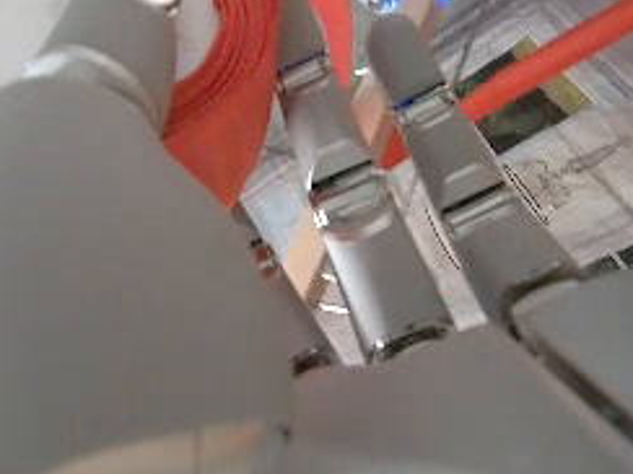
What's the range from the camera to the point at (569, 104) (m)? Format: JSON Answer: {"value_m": 0.822}
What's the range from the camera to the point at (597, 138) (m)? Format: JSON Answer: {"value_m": 0.778}
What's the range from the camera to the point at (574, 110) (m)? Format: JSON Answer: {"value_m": 0.814}
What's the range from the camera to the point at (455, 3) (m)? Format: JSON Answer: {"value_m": 1.050}
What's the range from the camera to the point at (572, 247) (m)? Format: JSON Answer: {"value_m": 0.713}
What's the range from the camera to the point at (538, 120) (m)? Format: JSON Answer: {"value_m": 0.831}
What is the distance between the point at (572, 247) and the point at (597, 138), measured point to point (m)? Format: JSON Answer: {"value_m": 0.145}
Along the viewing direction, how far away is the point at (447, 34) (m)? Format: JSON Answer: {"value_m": 1.005}
